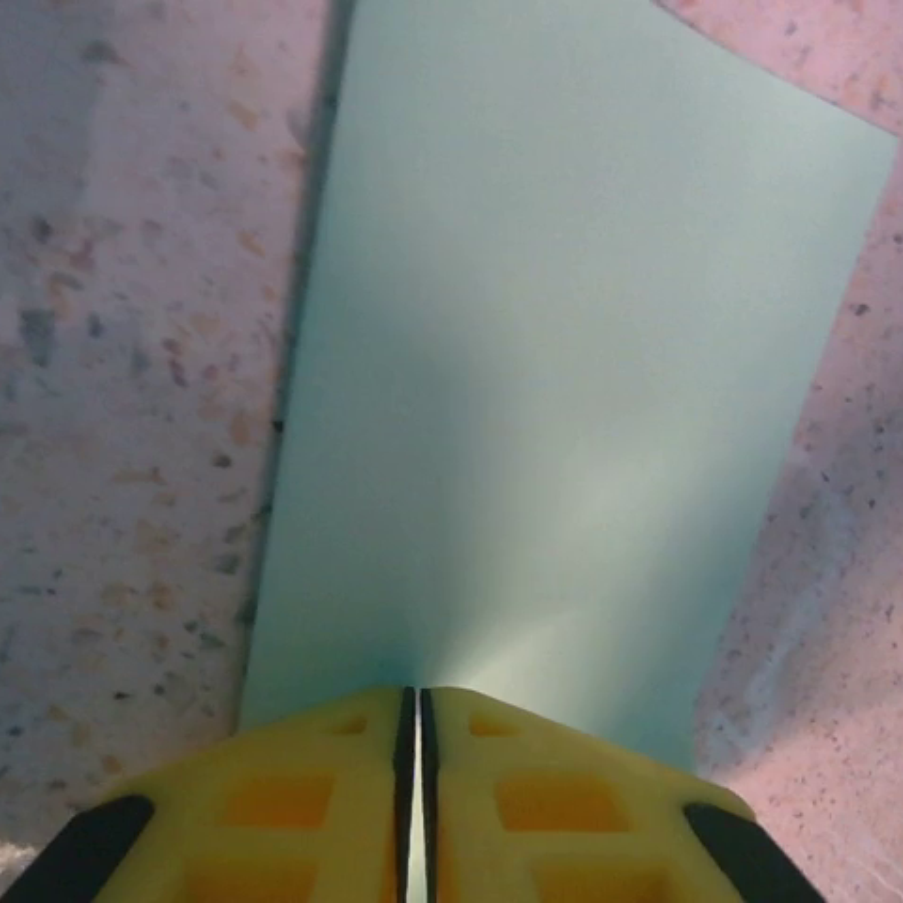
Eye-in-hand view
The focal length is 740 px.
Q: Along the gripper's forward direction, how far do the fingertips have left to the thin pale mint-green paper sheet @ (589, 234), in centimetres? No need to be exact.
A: 2 centimetres
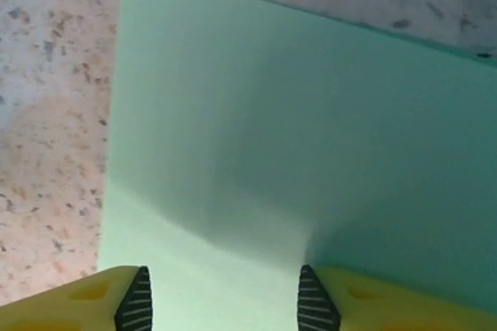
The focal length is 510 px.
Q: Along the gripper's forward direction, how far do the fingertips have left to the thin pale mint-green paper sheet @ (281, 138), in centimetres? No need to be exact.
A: 1 centimetre
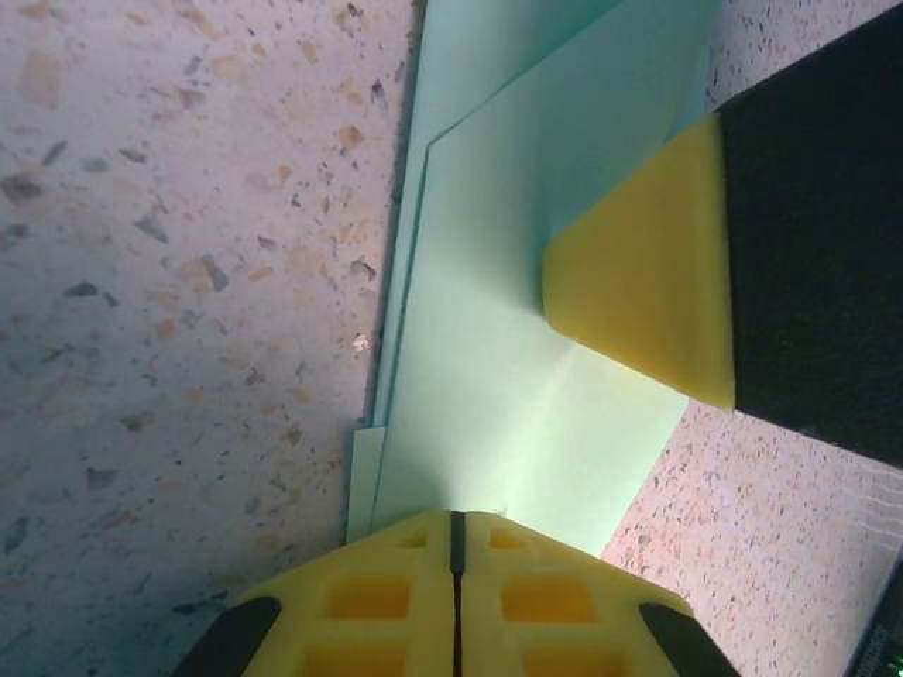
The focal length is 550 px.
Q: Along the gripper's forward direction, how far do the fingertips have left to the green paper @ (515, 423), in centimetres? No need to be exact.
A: 2 centimetres
